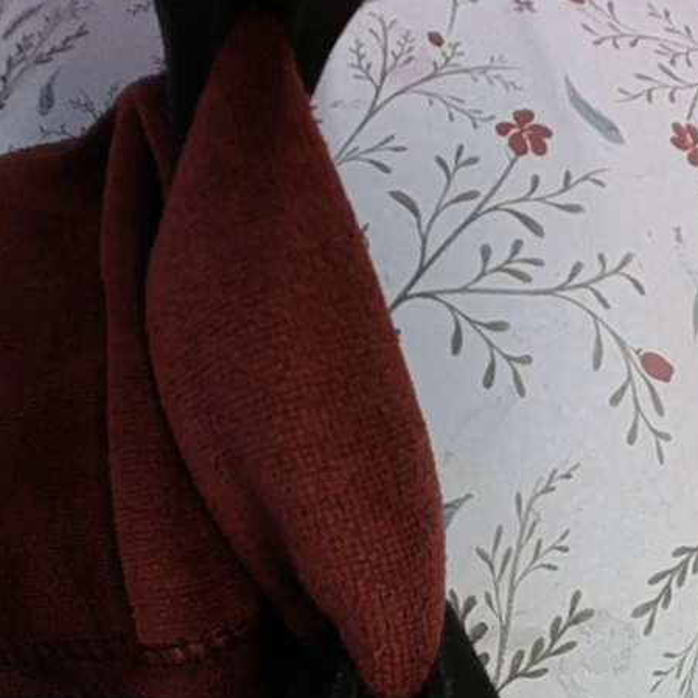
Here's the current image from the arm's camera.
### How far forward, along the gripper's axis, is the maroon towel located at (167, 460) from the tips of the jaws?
1.0 cm

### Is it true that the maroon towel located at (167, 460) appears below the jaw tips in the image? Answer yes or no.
No

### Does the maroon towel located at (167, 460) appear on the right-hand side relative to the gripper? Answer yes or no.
No

